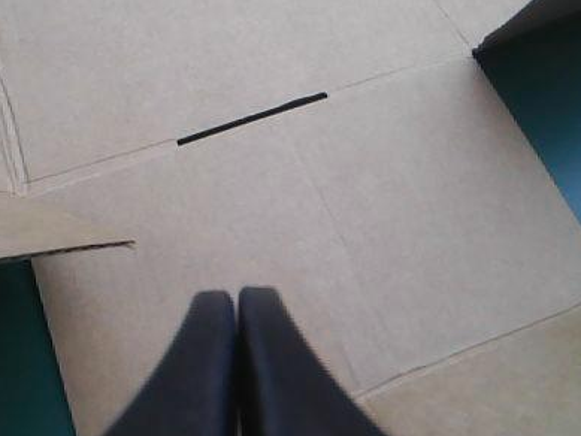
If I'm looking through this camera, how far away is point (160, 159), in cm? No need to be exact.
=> 26cm
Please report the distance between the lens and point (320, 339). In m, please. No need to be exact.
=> 0.24m
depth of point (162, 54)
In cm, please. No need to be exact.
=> 28cm
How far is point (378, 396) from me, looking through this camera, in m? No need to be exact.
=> 0.24m
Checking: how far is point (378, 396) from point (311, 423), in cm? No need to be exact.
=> 16cm
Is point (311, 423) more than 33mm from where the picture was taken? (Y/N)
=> Y
